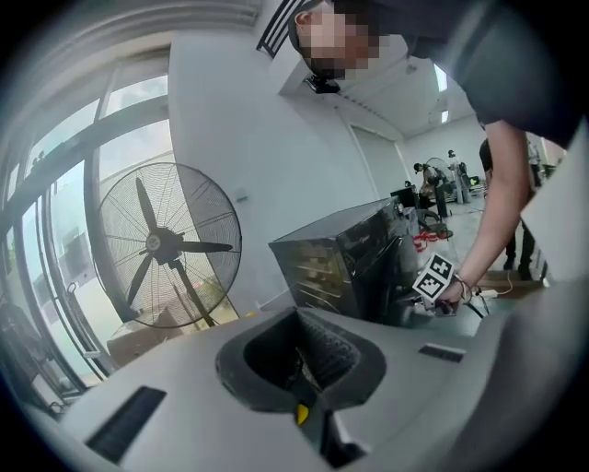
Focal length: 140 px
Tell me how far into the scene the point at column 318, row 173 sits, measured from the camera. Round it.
147 centimeters
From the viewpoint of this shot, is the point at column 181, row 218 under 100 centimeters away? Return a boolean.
true
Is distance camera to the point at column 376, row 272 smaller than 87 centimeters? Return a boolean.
true
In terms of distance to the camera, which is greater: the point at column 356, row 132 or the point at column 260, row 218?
the point at column 356, row 132
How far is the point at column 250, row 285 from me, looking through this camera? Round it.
100 centimeters
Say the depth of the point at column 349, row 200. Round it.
170 centimeters
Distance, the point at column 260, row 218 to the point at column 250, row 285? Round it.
53 centimeters
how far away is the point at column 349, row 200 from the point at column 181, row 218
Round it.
173 centimeters
